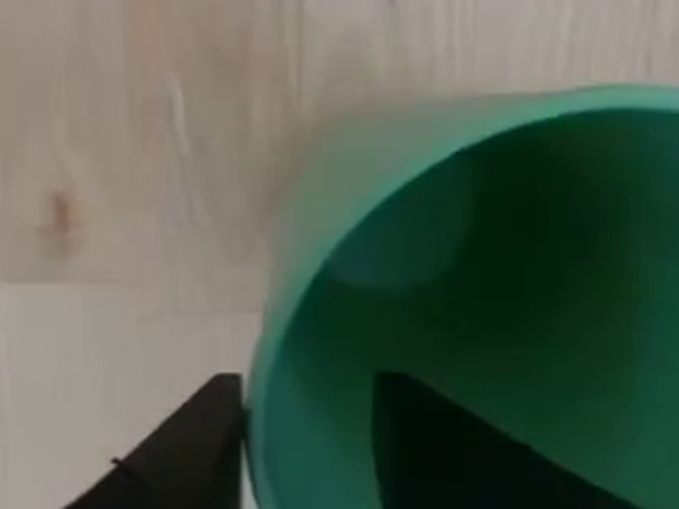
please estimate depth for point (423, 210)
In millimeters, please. Maybe 204 mm.
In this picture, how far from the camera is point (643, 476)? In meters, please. The camera is 0.120 m from point (643, 476).
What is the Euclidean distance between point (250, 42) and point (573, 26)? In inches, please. 3.4 in
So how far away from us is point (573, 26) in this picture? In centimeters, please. It's about 20.8 cm away.
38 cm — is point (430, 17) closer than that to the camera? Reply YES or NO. YES.
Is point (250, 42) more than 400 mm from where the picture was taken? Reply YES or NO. NO.
